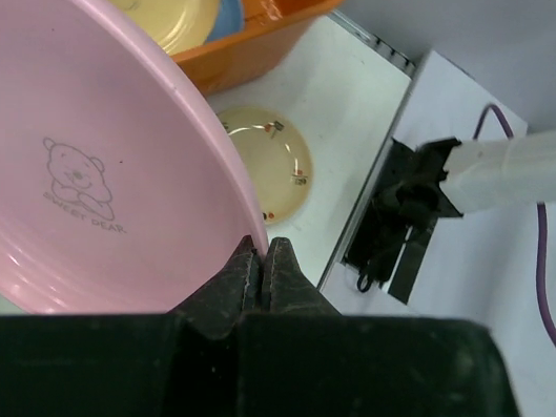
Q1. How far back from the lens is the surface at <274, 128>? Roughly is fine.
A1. About 53 cm.

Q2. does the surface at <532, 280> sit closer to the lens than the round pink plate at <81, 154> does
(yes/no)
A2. no

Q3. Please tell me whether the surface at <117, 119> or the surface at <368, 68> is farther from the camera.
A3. The surface at <368, 68>, I'd say.

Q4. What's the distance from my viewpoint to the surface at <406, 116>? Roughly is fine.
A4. Looks like 62 cm.

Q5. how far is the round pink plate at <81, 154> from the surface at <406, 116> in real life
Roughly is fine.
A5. The distance is about 54 cm.

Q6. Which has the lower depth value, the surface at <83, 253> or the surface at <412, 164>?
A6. The surface at <83, 253>.

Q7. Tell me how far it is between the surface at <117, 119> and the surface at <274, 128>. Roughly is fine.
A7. Around 40 cm, point to point.

